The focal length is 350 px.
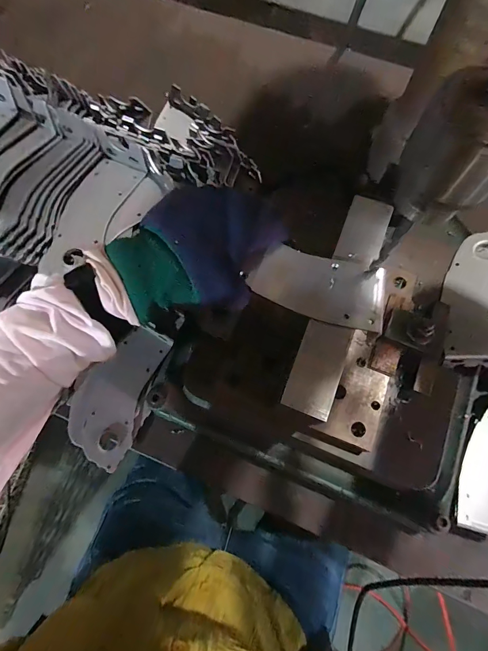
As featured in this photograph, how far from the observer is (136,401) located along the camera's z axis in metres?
0.452

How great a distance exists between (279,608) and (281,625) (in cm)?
1.9

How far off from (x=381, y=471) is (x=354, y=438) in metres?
0.075

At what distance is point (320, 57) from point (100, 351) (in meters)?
0.722

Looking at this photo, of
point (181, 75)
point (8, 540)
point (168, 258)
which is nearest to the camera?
point (168, 258)

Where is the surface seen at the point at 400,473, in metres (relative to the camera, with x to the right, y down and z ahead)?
(0.178, 0.168, 0.397)

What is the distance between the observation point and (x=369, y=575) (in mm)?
1050

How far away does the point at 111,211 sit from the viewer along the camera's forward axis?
397 millimetres

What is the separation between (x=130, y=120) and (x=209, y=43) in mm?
355

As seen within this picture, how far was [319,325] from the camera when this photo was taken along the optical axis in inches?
11.79

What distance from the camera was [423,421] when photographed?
0.403 m

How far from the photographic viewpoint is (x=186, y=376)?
0.421 metres

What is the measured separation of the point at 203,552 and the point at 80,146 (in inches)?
20.48

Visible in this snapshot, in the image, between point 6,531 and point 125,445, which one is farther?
point 6,531

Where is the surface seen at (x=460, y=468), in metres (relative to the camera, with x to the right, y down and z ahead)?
(0.247, 0.163, 0.399)

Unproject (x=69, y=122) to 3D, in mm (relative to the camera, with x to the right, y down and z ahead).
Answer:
(-196, -228, 393)

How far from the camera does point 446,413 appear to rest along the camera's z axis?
1.303 ft

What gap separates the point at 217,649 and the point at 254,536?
305 millimetres

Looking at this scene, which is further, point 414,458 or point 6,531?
point 6,531

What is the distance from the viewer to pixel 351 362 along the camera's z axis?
0.385 meters

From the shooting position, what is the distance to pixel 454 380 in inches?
15.92

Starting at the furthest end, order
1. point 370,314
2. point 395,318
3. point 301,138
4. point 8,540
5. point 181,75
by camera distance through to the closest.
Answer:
point 8,540
point 181,75
point 301,138
point 395,318
point 370,314

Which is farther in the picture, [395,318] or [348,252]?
[395,318]
